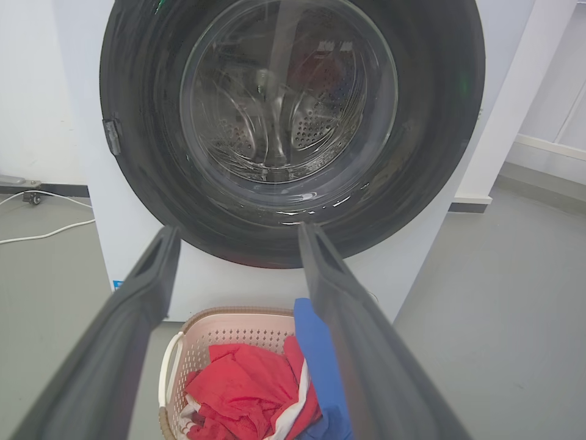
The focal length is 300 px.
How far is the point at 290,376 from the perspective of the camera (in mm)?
500

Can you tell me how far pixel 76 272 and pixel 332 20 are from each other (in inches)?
32.48

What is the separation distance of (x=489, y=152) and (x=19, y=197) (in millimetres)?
1762

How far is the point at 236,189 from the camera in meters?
0.497

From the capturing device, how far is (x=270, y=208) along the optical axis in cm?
50.7

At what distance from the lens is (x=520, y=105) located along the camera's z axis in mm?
1107

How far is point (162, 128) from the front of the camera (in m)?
0.393

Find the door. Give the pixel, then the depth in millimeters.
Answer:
(293, 122), 469 millimeters

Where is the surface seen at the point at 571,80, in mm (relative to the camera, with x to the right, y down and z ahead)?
(1294, -650, 1471)

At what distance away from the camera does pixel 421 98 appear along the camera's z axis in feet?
1.340

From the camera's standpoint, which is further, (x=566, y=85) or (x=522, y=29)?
(x=566, y=85)

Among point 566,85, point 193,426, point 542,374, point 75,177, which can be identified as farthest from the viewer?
point 566,85

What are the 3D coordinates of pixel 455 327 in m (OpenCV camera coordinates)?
(0.396, 0.263, 0.789)

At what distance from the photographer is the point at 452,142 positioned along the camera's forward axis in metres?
0.428

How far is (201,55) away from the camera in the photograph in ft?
1.245

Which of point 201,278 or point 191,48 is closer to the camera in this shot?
point 191,48

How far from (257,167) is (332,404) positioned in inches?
14.46

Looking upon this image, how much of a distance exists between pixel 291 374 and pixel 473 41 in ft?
1.725
